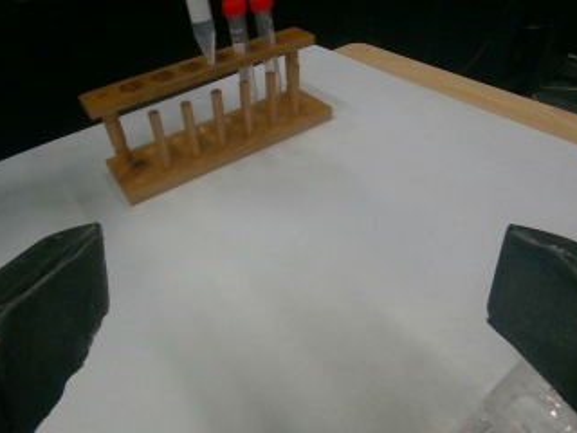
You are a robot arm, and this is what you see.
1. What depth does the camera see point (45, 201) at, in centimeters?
approx. 35.5 centimeters
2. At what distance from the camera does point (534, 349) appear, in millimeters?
approx. 81 millimeters
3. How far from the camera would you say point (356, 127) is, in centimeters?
approx. 43.2 centimeters
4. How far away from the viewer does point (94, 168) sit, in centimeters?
approx. 39.2 centimeters
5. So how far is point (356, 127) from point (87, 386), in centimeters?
approx. 34.6 centimeters
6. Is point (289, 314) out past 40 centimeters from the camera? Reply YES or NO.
NO
